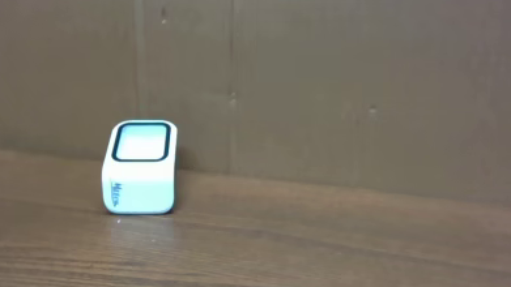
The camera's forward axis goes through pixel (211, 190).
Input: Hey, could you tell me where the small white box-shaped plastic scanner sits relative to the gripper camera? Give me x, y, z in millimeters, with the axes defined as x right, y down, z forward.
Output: (-89, -29, 522)
